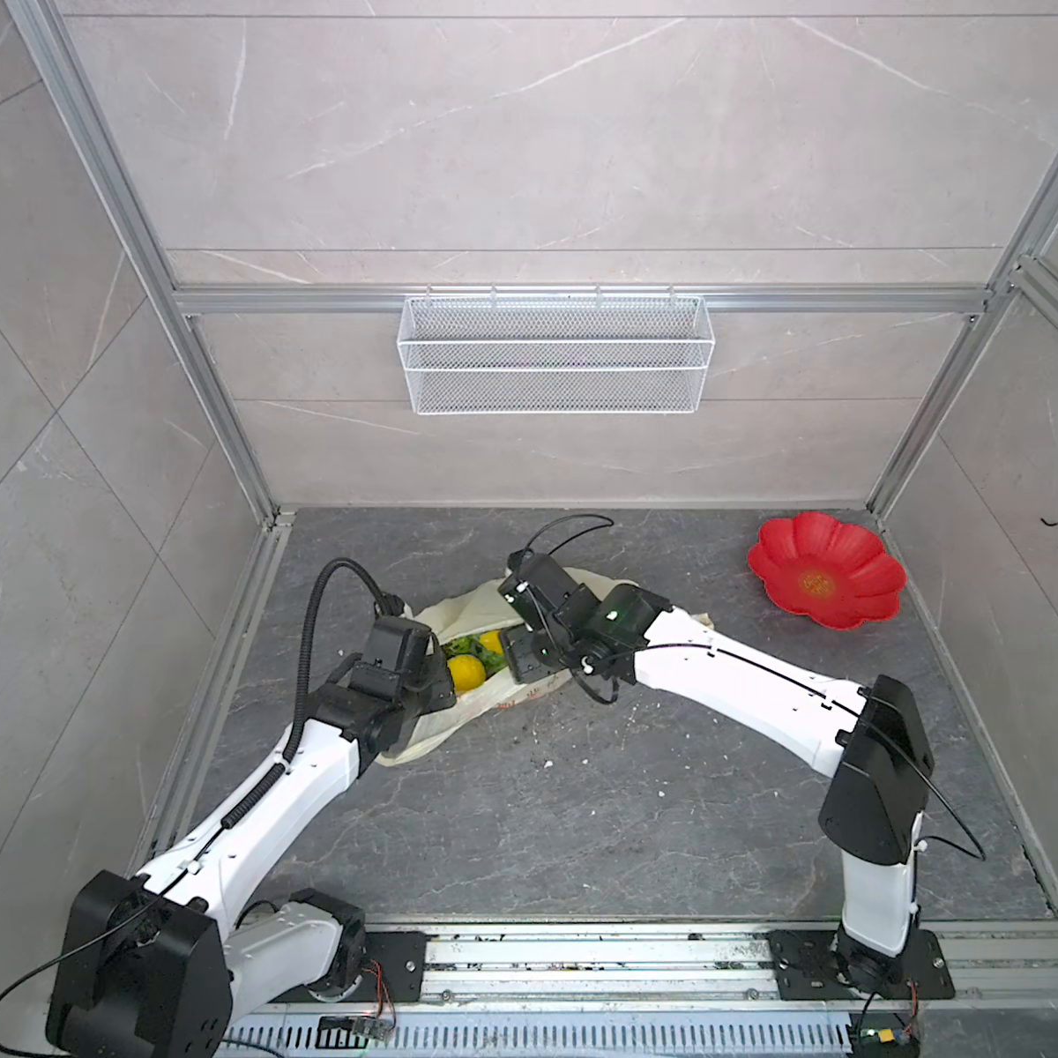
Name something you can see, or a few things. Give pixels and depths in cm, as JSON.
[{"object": "red flower-shaped plate", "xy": [820, 566], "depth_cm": 114.5}, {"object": "white wire mesh basket", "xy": [452, 364], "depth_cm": 95.5}, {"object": "aluminium frame rail", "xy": [94, 133], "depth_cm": 76.6}]
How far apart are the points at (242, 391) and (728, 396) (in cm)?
82.1
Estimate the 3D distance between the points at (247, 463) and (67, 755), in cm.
56.8
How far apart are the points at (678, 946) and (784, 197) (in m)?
0.955
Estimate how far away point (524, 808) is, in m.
0.875
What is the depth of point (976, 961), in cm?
76.8
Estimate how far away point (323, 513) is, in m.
1.222
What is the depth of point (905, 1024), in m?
0.718
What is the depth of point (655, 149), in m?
0.800
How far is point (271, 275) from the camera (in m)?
0.923
